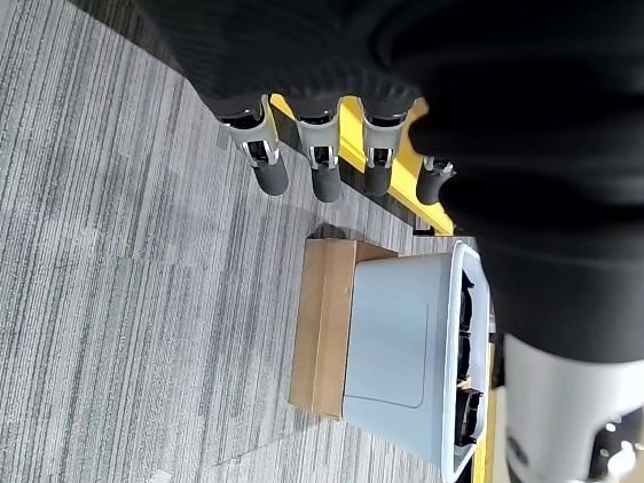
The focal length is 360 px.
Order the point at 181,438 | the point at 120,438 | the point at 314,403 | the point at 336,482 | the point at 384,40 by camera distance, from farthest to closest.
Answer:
1. the point at 336,482
2. the point at 314,403
3. the point at 181,438
4. the point at 120,438
5. the point at 384,40

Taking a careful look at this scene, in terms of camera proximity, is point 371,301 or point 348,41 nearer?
point 348,41

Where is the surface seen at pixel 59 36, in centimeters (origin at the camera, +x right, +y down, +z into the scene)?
(-38.2, -29.9, 57.3)

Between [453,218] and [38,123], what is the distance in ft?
2.16

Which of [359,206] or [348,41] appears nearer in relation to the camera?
[348,41]

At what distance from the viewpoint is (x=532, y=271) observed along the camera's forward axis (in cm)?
6.2

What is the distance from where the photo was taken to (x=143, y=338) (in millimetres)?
652

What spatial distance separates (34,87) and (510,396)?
2.279 feet

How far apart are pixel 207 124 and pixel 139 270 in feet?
1.04

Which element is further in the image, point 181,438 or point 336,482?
point 336,482

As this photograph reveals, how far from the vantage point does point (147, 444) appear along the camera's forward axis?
0.65m

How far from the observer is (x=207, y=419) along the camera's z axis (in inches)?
29.17

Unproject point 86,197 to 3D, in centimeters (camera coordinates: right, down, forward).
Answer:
(-36.4, -6.7, 59.3)

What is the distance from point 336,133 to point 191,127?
2.124 ft

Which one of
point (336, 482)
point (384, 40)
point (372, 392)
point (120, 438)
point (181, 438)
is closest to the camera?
point (384, 40)

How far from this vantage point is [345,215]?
1135mm

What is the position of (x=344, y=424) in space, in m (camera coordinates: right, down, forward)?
(0.072, 0.591, 1.117)

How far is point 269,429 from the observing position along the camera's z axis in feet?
2.86

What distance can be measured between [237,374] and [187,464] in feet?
0.62

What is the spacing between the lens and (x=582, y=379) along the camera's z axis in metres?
0.07

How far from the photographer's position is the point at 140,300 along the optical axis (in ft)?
2.13

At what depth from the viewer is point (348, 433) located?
1138 millimetres

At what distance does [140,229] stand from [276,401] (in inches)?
20.80
